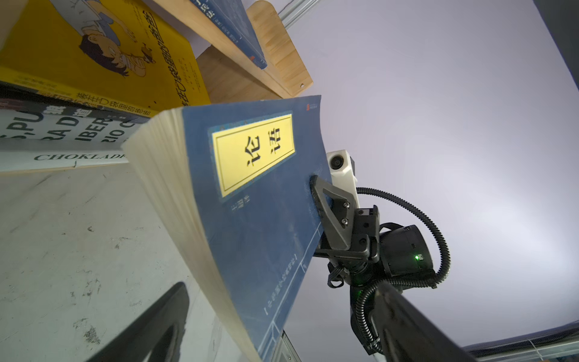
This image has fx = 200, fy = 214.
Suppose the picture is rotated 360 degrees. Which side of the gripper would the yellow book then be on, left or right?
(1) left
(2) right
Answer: (1)
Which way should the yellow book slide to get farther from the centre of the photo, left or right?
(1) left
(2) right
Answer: (1)
